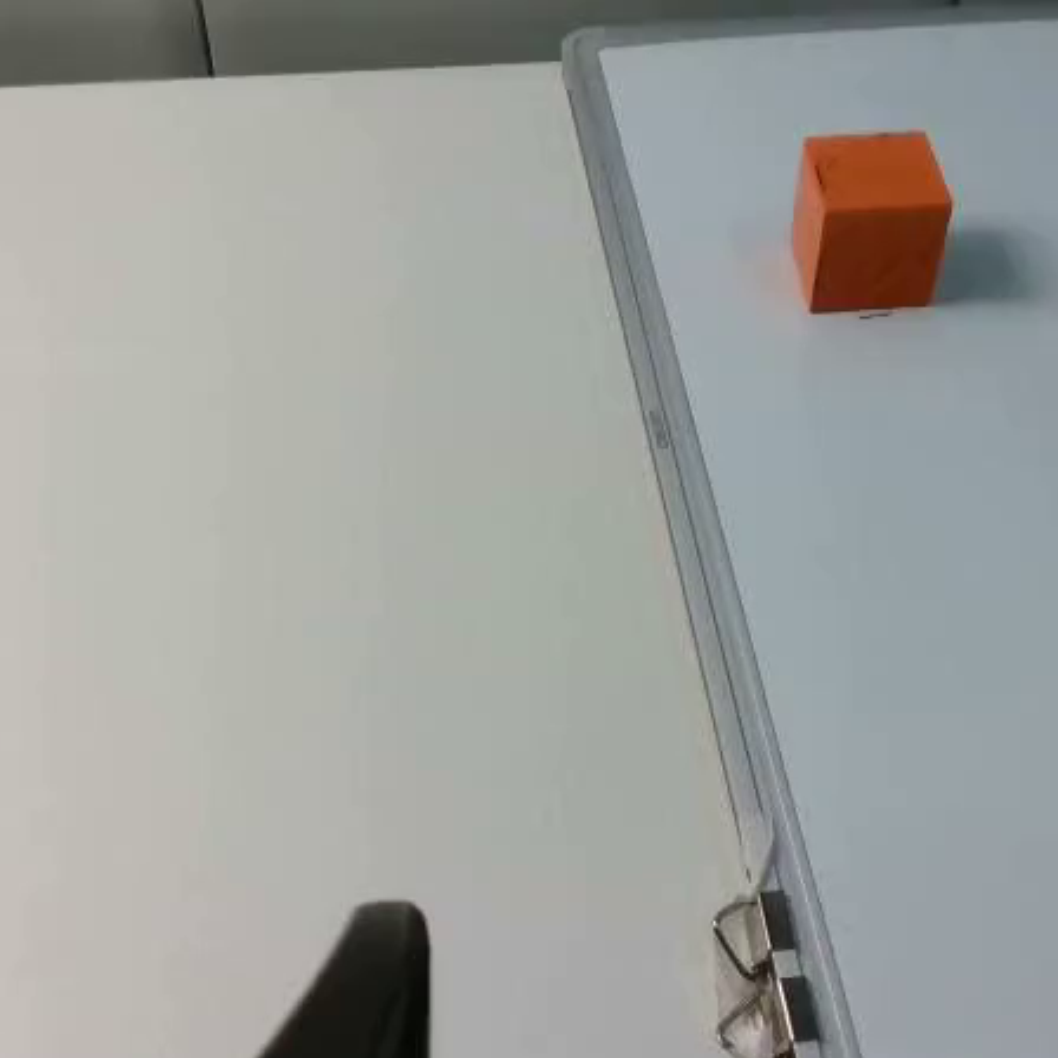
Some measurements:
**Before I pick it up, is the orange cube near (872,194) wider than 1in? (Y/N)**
Y.

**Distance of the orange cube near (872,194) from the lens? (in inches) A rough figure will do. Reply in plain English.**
22in.

